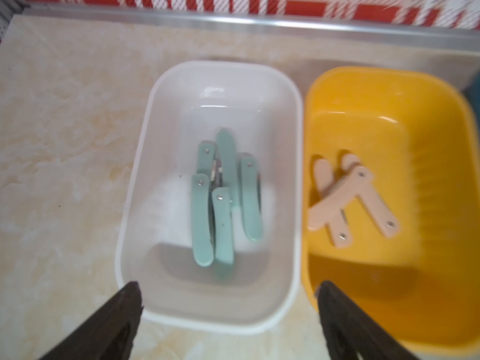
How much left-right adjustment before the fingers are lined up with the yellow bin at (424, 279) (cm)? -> Right: 21.3 centimetres
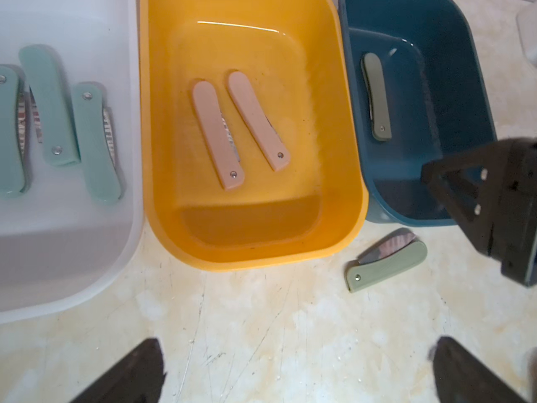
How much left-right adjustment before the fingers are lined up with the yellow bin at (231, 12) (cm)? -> Left: 6.2 centimetres
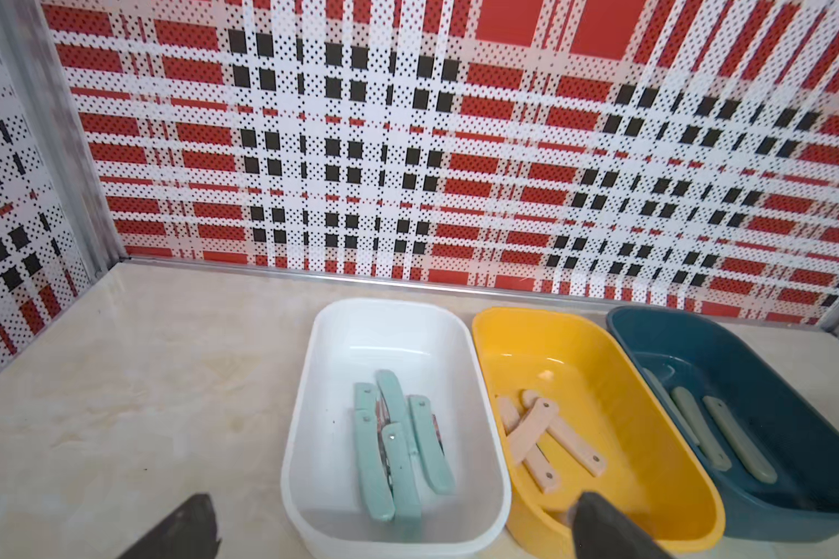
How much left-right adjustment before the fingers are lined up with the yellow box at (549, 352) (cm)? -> Right: 20.1 centimetres
